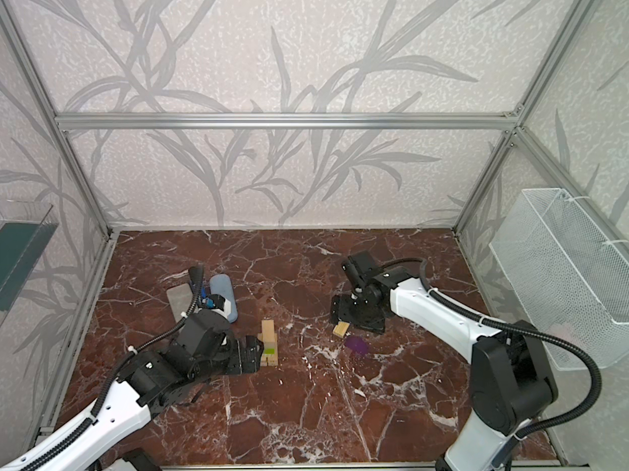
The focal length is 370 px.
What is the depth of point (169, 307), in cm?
102.5
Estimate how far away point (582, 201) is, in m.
0.78
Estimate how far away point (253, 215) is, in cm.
124.5
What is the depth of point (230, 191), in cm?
117.7
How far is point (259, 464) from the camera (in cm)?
79.3
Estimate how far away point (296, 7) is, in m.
0.79
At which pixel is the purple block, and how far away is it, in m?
(357, 344), 0.955 m
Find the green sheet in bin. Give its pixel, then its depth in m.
(3, 271), 0.647 m
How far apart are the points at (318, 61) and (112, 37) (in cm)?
47.1
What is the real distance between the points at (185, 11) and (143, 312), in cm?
74.2
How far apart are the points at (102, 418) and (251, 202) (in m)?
0.85
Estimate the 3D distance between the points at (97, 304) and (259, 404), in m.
0.54
